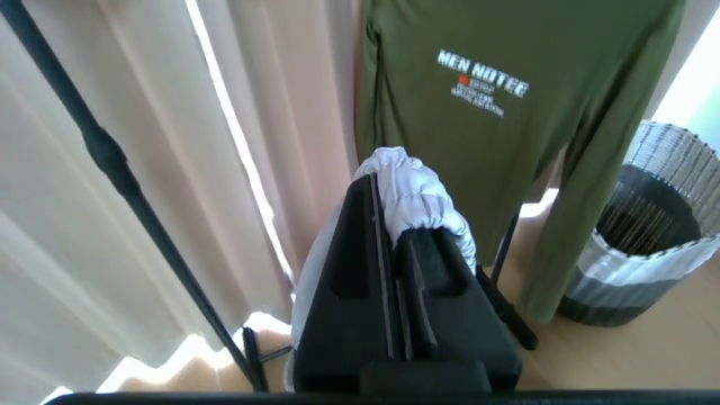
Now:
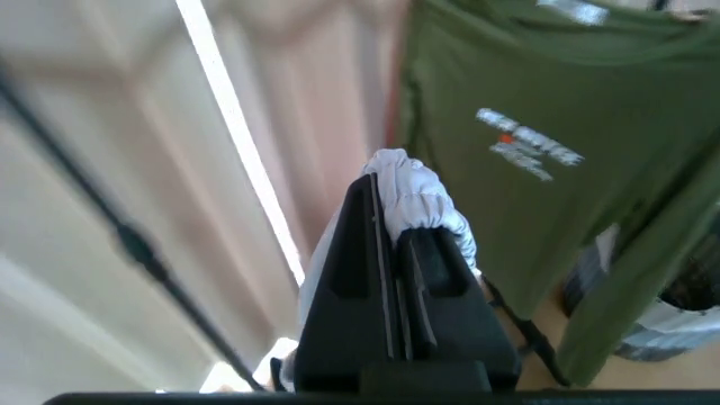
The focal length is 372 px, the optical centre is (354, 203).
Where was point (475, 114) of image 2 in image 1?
[436, 58]
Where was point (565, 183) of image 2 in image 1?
[516, 116]
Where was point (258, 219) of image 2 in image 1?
[230, 167]
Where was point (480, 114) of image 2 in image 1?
[440, 57]
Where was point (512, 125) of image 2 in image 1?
[468, 64]
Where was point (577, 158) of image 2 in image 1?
[524, 86]
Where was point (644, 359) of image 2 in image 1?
[601, 323]
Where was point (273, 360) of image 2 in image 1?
[246, 331]
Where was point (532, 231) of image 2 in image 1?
[490, 171]
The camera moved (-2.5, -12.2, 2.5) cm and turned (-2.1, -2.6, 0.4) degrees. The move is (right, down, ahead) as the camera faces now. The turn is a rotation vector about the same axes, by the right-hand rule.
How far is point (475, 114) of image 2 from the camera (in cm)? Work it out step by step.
In image 1: (436, 58)
Lens distortion: small
Corrected for the turn = (436, 58) rotated by (2.1, 2.6, -0.4) degrees = (454, 40)
Disparity in y = 40 − 114 = -74 px
Pixels from centre = 40 − 203 = -163 px
Depth = (focal length × move down − pixels from centre × move ahead) / disparity = (372 × (-12.2) − (-163) × 2.5) / (-74) = (-4538.4 − (-407.5)) / (-74) = -4130.9 / (-74) = 55.8 cm
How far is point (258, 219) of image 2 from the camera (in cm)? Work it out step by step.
In image 1: (230, 167)
Lens distortion: small
Corrected for the turn = (230, 167) rotated by (2.1, 2.6, -0.4) degrees = (248, 155)
Disparity in y = 155 − 219 = -64 px
Pixels from centre = 155 − 203 = -48 px
Depth = (focal length × move down − pixels from centre × move ahead) / disparity = (372 × (-12.2) − (-48) × 2.5) / (-64) = (-4538.4 − (-120)) / (-64) = -4418.4 / (-64) = 69.0 cm
